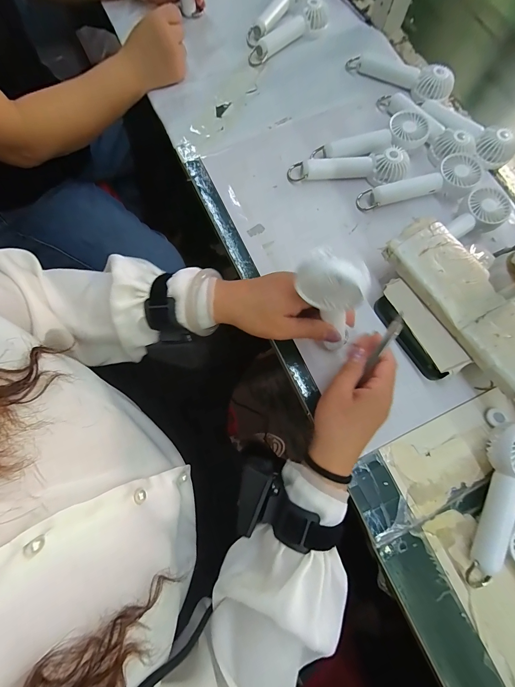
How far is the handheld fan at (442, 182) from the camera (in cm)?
41.1
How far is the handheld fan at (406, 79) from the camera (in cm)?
46.6
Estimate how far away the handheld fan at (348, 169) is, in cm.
41.6
